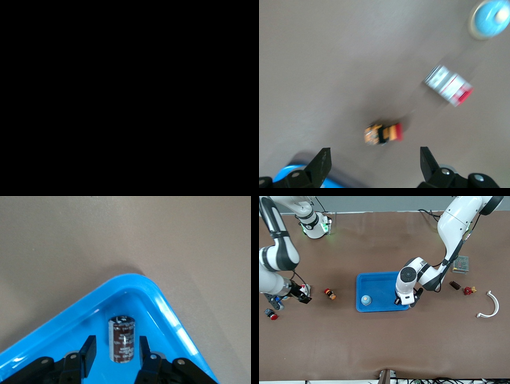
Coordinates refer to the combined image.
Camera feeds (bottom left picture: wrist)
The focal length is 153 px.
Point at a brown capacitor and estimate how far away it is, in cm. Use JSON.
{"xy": [122, 339], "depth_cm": 16.1}
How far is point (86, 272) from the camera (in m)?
0.180
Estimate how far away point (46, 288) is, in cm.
18.3
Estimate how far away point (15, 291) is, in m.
0.184
